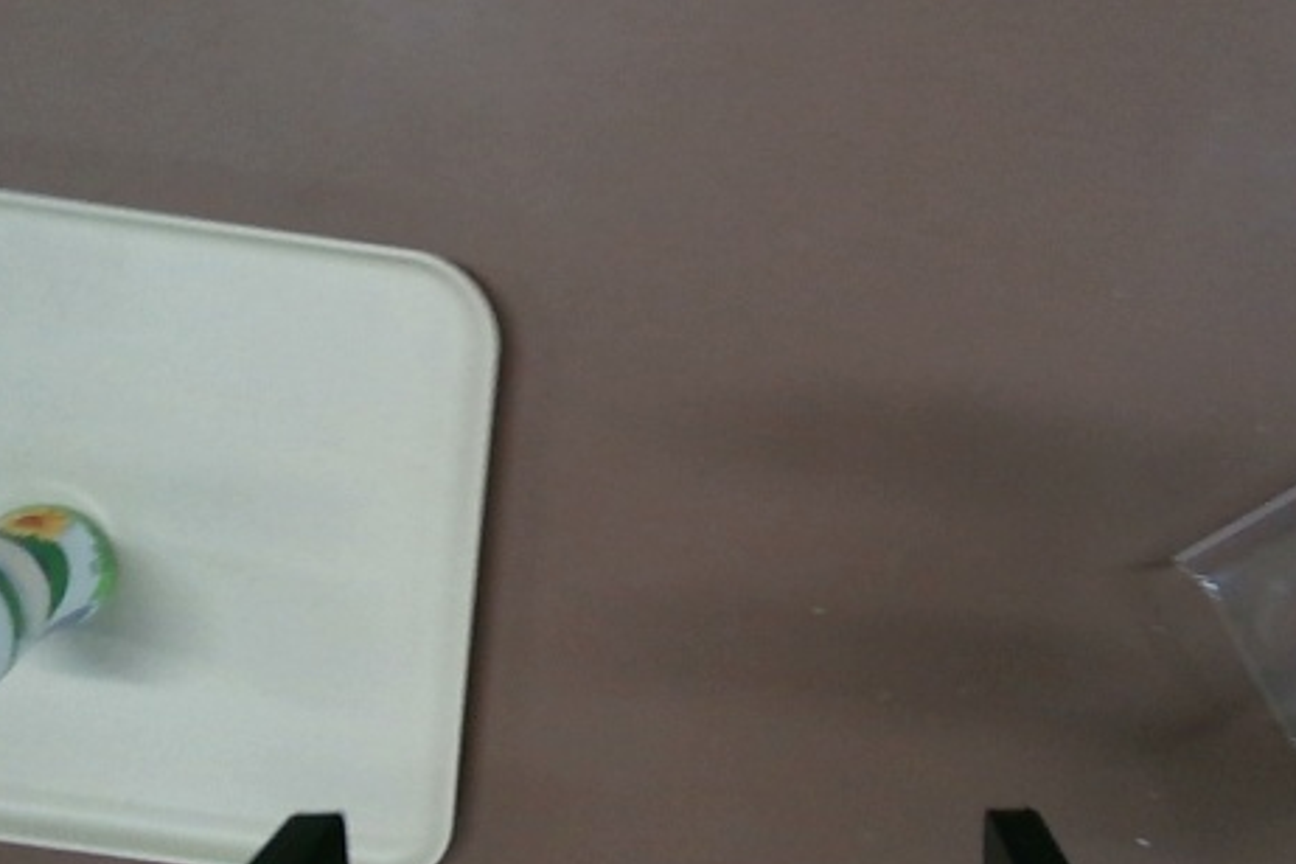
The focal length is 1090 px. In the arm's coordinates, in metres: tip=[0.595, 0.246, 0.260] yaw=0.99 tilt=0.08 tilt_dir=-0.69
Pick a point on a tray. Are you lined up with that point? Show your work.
Tray: pixel (253, 422)
Where the gripper would land: (722, 441)
Error right in the image: about -0.179 m
Error up in the image: about 0.013 m
Image right, in the arm's axes = (cos(yaw), sin(yaw)) = (cos(0.99), sin(0.99)) = (0.549, 0.836)
Image up, in the arm's axes = (-sin(yaw), cos(yaw)) = (-0.836, 0.549)
Move = error right * image right + error up * image up = -0.179 * (0.549, 0.836) + 0.013 * (-0.836, 0.549) = (-0.109, -0.143) m
Target = tip + move = (0.595, 0.246) + (-0.109, -0.143) = (0.486, 0.103) m
Distance to move = sqrt((-0.109)^2 + (-0.143)^2) = 0.180 m
Lined up (within 0.02 m)? 0.180 >= 0.02, so no
